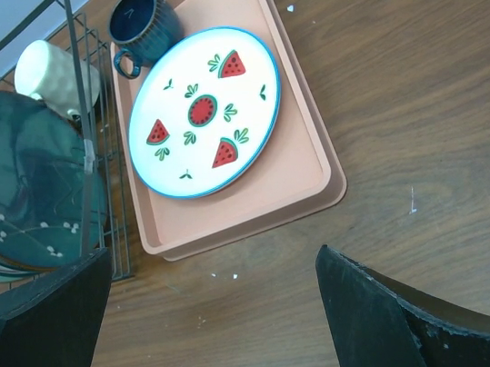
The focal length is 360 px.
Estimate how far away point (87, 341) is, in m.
0.122
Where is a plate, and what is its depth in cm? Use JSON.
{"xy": [204, 115], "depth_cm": 41.4}
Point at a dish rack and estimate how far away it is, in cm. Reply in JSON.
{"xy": [103, 145], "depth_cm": 54.1}
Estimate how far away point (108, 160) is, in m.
0.519
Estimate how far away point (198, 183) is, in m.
0.396
